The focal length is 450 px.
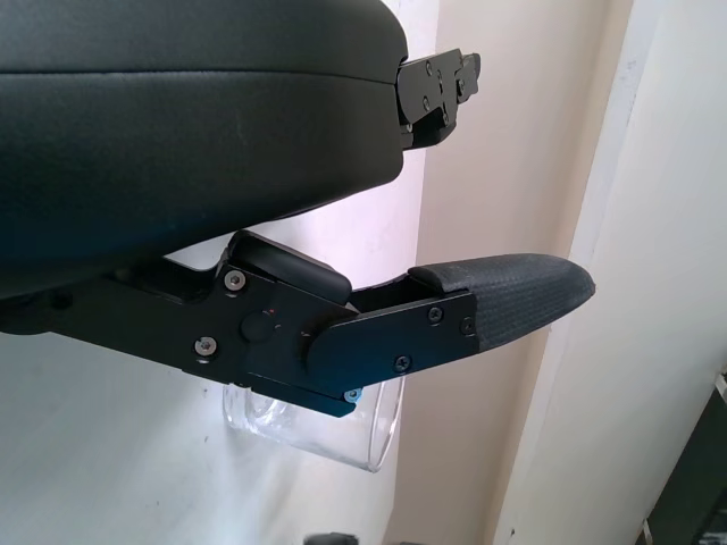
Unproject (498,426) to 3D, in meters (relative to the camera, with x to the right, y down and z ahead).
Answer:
(0.265, 0.306, 0.869)

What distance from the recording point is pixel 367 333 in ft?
0.305

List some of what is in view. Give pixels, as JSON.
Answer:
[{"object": "cup", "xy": [341, 425]}]

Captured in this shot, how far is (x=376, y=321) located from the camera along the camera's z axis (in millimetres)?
93

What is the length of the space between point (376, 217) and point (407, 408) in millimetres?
565

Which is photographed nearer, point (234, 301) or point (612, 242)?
point (234, 301)

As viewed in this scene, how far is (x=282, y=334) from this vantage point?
0.304ft

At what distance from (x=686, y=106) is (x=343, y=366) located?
635 millimetres

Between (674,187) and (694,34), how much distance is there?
0.598ft

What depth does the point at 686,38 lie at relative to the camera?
19.88 inches

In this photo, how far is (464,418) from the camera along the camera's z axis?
0.866m

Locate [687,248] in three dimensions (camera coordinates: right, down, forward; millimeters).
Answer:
(461, -31, 626)

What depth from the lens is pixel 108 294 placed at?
3.17 inches

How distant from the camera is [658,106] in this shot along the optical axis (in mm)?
543

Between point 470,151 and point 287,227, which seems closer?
point 287,227

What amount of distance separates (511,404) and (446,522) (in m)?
0.378

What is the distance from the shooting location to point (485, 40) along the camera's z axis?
0.554m
